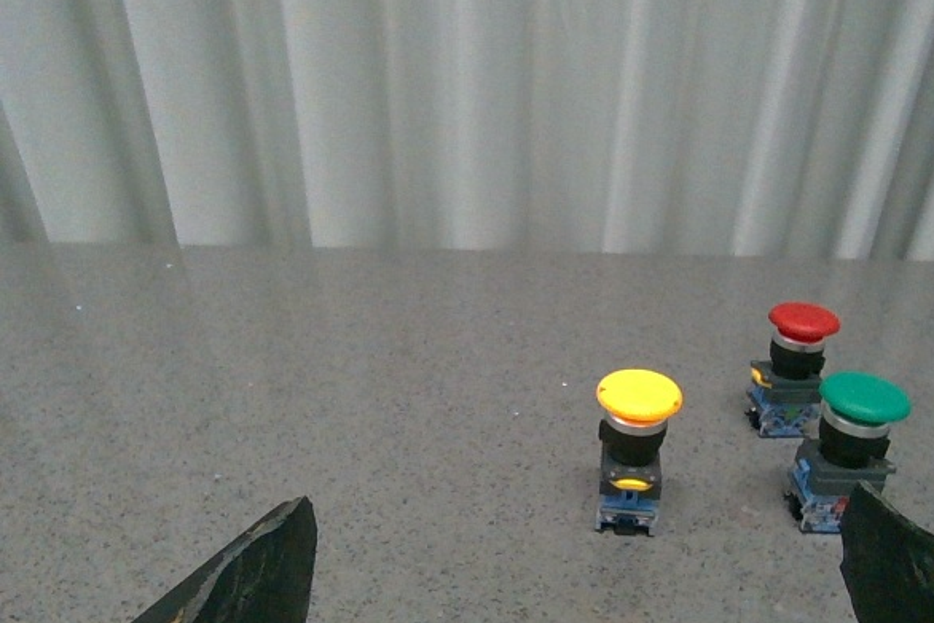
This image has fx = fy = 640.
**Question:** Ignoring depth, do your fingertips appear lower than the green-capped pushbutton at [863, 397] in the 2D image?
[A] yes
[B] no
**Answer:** A

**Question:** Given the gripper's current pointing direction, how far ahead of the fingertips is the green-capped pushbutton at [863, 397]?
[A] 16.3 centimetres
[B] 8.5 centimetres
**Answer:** A

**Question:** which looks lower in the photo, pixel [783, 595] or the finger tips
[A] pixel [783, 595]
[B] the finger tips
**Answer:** A

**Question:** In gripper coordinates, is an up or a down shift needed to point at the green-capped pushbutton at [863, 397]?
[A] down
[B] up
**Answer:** A

